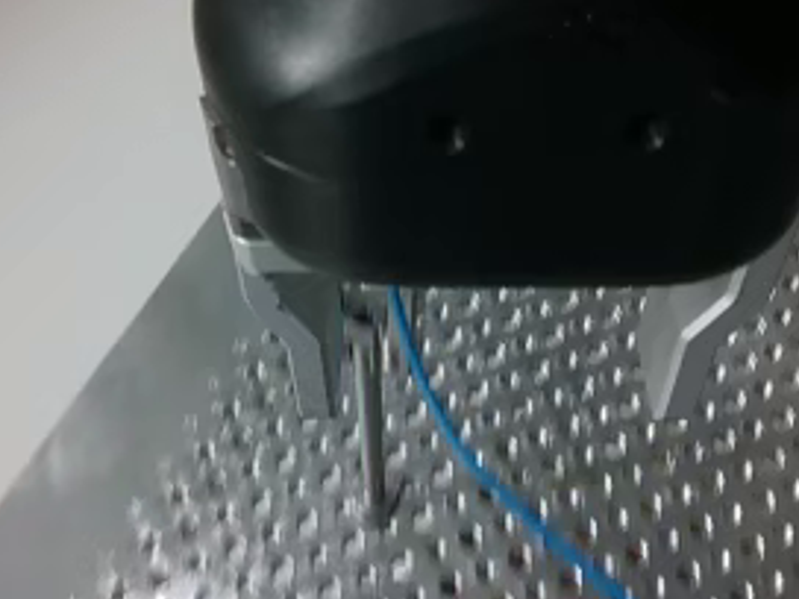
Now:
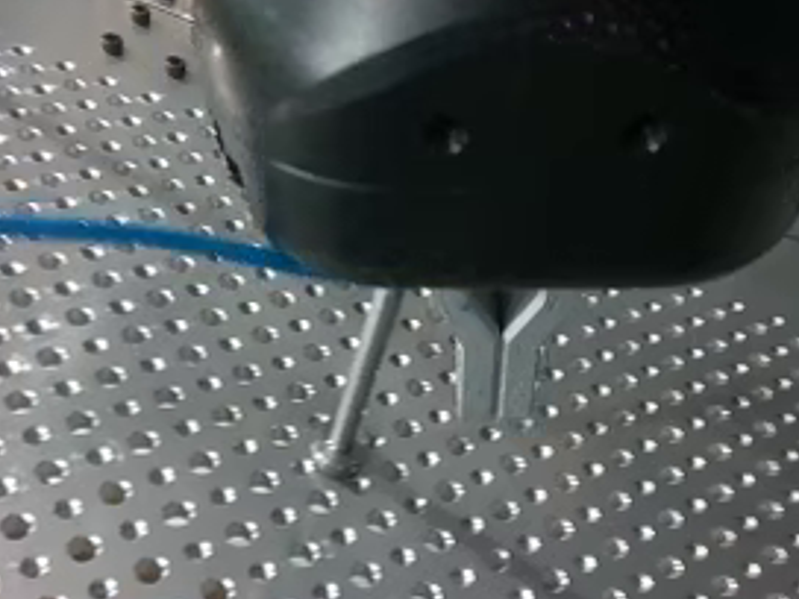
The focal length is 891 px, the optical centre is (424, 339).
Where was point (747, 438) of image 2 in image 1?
out of view
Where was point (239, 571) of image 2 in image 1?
out of view
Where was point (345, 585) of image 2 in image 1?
out of view
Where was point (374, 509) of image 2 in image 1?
out of view
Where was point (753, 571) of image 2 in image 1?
out of view
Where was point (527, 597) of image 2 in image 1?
out of view
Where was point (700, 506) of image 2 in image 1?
out of view
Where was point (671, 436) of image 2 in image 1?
out of view
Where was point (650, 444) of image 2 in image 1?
out of view
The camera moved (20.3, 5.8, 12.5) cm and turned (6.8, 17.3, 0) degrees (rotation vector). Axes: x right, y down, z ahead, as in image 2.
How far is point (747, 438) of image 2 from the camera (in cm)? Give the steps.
Same point in image 1: out of view, so can't triangulate
Depth by eye ~ 35.8 cm
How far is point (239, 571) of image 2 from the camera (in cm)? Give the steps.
Same point in image 1: out of view, so can't triangulate
Depth by eye ~ 26.6 cm
